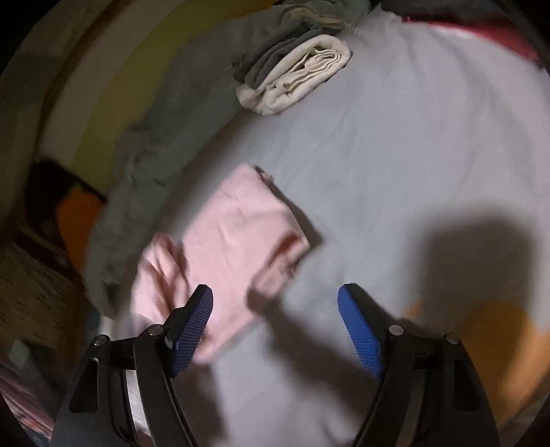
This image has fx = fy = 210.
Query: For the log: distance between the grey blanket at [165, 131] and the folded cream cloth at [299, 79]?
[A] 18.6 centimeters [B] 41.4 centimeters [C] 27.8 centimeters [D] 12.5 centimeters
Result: [B] 41.4 centimeters
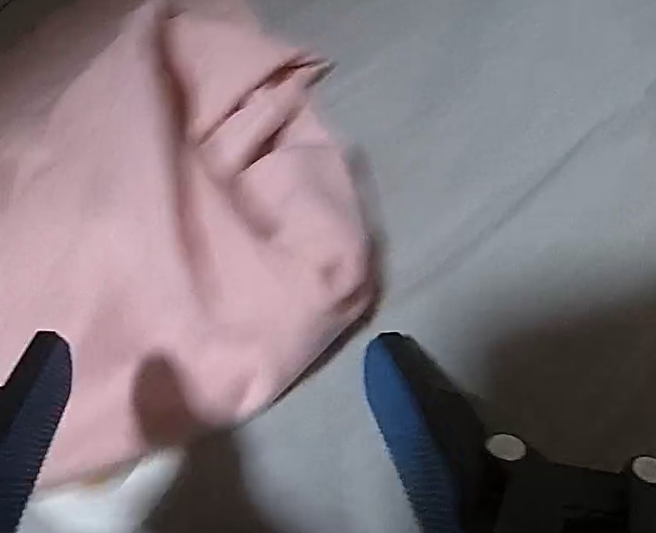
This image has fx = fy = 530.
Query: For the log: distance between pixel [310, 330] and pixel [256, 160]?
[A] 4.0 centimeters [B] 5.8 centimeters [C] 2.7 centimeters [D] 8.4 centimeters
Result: [B] 5.8 centimeters
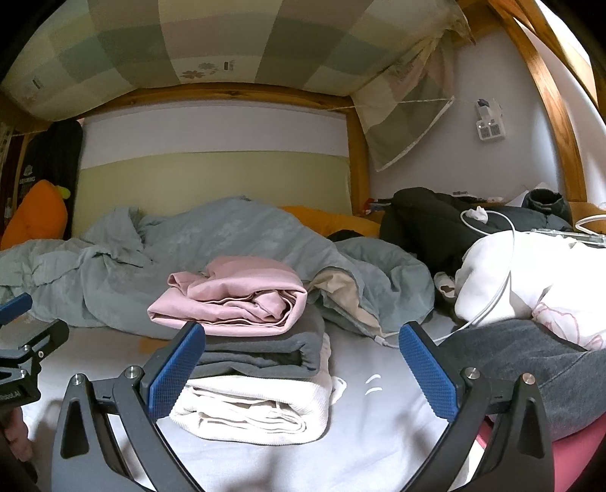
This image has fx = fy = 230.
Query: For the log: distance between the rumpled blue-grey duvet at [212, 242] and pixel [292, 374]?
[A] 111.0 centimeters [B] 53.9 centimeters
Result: [B] 53.9 centimeters
